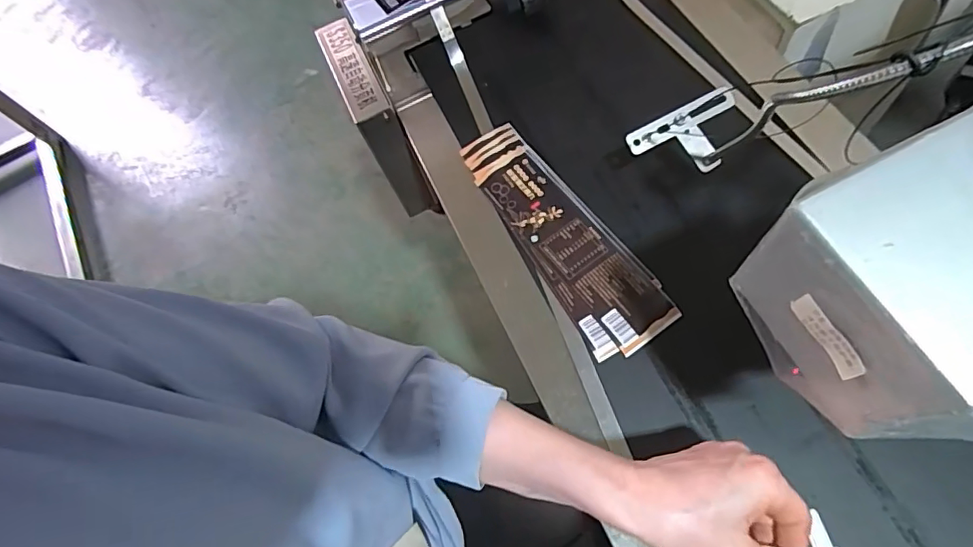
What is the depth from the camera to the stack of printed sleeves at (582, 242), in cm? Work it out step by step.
Edges: (494, 127), (644, 344)
Physical span parallel to the image plane ≈ 25.9 cm
Span in pixels = sqrt((644 - 494)^2 + (344 - 127)^2) = 264 px
Focal length ≈ 530 px
Depth = focal length * physical span / span in pixels = 530 * 25.9 / 264 = 52.0 cm
